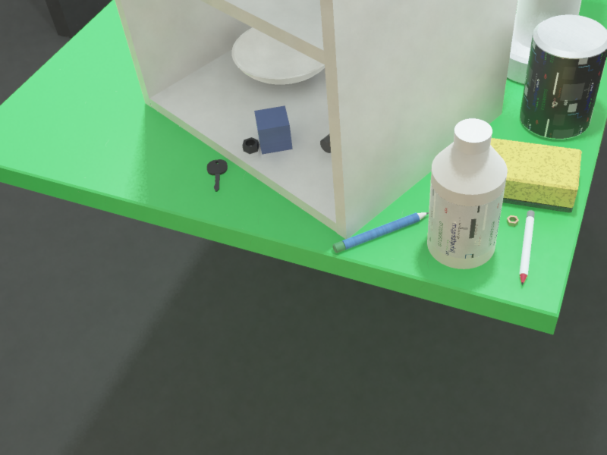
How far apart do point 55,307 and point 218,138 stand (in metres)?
0.814

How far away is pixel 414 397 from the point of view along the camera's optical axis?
1.284 metres

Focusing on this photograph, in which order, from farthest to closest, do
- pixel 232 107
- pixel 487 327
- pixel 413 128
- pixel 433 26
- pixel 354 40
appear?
1. pixel 487 327
2. pixel 232 107
3. pixel 413 128
4. pixel 433 26
5. pixel 354 40

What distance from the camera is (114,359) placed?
1.389 meters

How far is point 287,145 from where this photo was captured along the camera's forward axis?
79.6 cm

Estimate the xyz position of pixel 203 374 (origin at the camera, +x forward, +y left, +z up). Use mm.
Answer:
(1350, 180, -267)

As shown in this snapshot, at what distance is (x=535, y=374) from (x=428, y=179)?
2.181 ft

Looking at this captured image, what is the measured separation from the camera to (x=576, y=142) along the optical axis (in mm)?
791

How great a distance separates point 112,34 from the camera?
1012 millimetres

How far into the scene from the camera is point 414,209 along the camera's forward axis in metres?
0.744

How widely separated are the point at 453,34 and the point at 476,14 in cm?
3.3

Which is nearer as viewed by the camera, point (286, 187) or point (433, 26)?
point (433, 26)

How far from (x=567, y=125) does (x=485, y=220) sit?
20.4 centimetres

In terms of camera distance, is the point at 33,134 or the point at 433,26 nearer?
the point at 433,26

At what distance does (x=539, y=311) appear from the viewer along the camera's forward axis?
0.651 metres

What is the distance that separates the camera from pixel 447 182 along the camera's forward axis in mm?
624

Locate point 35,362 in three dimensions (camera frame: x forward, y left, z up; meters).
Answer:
(1.399, 0.502, -0.252)
